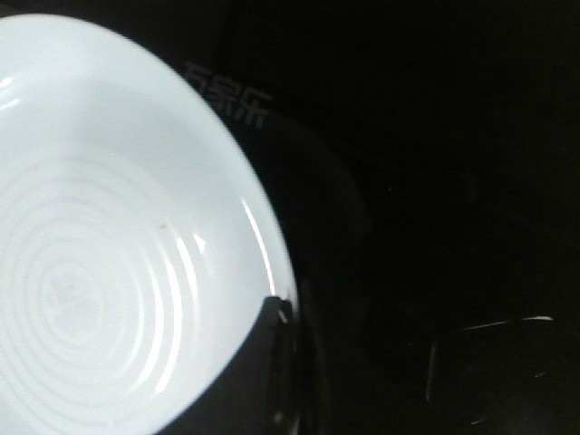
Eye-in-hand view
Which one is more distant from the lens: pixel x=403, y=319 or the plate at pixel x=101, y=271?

pixel x=403, y=319

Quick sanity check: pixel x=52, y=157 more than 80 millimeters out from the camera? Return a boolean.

true

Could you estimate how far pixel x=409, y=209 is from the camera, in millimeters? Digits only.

172

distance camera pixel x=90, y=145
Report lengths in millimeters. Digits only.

144

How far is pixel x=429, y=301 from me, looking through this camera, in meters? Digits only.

0.172

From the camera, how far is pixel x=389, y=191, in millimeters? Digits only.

174

